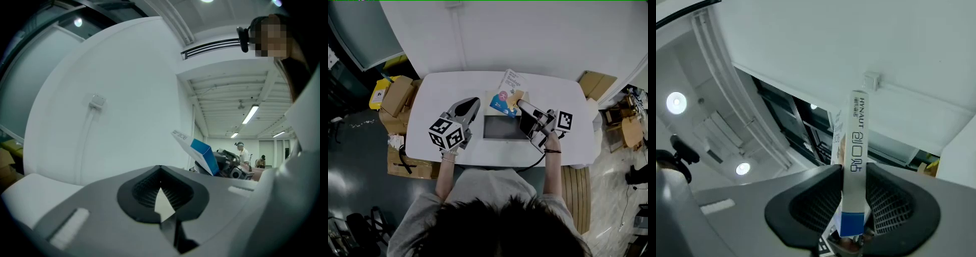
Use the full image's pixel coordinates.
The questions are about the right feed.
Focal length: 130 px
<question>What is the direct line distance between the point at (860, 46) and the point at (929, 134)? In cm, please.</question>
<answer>approx 60.9cm</answer>
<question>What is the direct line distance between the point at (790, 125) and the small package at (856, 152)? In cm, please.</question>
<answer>approx 367.1cm</answer>
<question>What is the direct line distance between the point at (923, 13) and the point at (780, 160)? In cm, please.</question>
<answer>approx 557.3cm</answer>
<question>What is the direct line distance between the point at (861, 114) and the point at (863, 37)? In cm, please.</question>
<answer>approx 52.3cm</answer>
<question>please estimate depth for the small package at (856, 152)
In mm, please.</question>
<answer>I'd say 107mm.</answer>
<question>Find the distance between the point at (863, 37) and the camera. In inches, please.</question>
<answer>About 17.1in.</answer>
